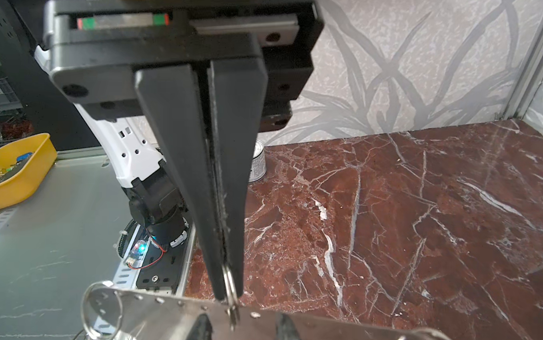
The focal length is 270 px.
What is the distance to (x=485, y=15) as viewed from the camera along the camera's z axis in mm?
607

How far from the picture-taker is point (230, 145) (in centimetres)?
9.3

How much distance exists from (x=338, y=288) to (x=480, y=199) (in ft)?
1.001

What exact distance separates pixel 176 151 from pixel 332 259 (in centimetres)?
40.0

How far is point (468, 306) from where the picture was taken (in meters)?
0.380

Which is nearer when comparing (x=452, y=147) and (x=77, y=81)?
(x=77, y=81)

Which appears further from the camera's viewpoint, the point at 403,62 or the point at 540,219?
the point at 403,62

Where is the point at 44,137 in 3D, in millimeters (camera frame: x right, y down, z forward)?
(-661, -89, 713)

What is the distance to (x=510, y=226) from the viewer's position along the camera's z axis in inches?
18.43

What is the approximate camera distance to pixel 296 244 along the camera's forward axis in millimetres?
464

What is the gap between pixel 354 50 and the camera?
63.2 cm

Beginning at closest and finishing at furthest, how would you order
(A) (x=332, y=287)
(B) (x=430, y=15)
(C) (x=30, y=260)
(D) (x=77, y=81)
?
(D) (x=77, y=81)
(A) (x=332, y=287)
(C) (x=30, y=260)
(B) (x=430, y=15)

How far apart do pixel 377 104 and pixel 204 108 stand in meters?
0.688

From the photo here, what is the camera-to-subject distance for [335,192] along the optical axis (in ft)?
1.804

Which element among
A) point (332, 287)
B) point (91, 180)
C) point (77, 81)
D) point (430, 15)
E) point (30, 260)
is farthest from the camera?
point (91, 180)

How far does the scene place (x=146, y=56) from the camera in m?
0.085

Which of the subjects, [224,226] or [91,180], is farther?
[91,180]

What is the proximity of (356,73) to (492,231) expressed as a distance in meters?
0.389

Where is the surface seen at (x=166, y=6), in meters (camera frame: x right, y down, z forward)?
(-0.038, -0.054, 0.092)

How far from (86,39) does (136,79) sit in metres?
0.020

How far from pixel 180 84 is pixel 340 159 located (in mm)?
567

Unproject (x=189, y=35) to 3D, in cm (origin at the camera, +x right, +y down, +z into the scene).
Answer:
(-2.9, -4.3, 9.1)

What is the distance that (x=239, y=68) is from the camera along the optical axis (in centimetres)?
9.3
